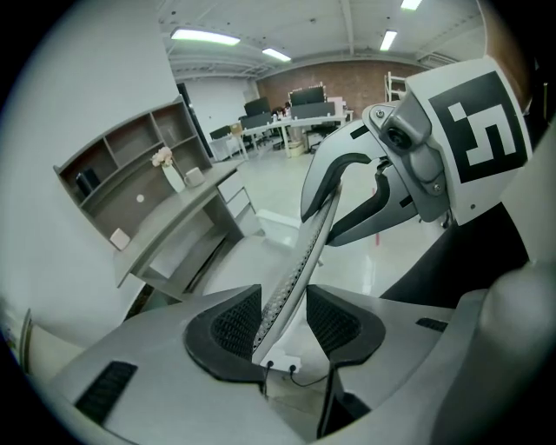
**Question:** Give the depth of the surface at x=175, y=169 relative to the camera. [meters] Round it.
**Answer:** 0.68 m

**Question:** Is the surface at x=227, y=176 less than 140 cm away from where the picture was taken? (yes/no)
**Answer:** yes

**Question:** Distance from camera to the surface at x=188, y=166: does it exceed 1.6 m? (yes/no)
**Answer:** no

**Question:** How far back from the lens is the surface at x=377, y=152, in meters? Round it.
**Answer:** 0.08 m

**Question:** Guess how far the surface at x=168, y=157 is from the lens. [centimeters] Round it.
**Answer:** 57 cm

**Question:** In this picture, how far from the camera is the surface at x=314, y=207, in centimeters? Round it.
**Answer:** 13 cm

